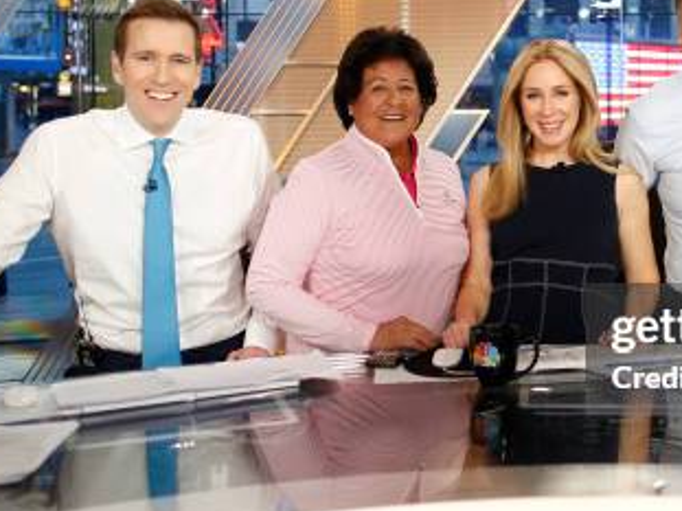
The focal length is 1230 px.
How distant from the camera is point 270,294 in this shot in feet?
8.41

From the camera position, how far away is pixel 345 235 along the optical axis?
8.86ft

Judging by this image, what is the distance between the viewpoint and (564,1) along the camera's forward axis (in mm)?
7007

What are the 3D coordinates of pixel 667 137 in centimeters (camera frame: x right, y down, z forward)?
(76, -28, 282)

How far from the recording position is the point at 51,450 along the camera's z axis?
5.13 feet

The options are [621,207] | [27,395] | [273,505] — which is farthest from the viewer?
[621,207]

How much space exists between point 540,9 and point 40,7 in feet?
8.99

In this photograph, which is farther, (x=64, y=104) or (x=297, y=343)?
(x=64, y=104)

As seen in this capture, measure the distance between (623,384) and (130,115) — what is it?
143 cm

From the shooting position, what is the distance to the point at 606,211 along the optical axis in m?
2.52

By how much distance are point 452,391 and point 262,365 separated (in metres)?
0.32

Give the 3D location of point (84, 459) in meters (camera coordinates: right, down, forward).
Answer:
(-0.31, 0.25, 1.56)

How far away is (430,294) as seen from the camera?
271 cm

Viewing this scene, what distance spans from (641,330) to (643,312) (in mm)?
26

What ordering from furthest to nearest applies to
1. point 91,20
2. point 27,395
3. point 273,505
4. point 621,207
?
1. point 91,20
2. point 621,207
3. point 27,395
4. point 273,505

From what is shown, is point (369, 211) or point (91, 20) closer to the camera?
point (369, 211)

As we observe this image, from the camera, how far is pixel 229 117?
2874 mm

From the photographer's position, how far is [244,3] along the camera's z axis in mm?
6923

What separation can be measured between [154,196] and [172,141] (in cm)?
14

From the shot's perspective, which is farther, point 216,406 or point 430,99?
point 430,99

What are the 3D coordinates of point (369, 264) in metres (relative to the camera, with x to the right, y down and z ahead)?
(0.06, 0.02, 2.69)

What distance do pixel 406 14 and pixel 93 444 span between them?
5367mm

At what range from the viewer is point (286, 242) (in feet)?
8.66
